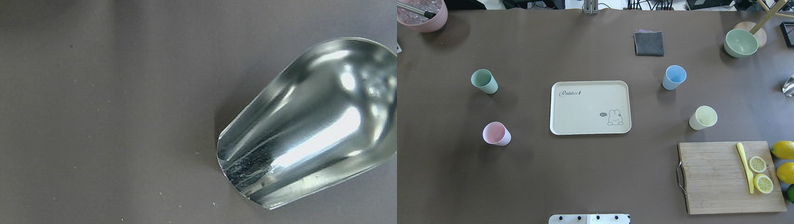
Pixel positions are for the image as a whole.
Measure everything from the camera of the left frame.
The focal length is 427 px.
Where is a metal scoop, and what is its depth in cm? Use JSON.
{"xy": [318, 123], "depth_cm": 31.8}
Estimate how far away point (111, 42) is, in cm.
34.2
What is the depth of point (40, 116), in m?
0.34
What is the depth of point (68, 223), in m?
0.35
